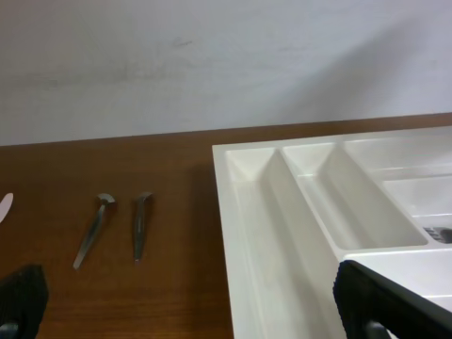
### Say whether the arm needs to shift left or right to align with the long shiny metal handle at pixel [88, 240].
Left.

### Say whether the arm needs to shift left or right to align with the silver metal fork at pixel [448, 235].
Right.

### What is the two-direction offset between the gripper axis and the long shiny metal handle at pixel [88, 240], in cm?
12.5 centimeters left, then 16.4 centimeters down.

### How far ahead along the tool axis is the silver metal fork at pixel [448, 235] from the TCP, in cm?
18.8 centimeters.

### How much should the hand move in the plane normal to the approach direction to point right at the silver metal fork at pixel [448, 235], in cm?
27.2 centimeters right, then 13.2 centimeters down.

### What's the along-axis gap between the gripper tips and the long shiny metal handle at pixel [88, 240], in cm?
22.0 centimeters.

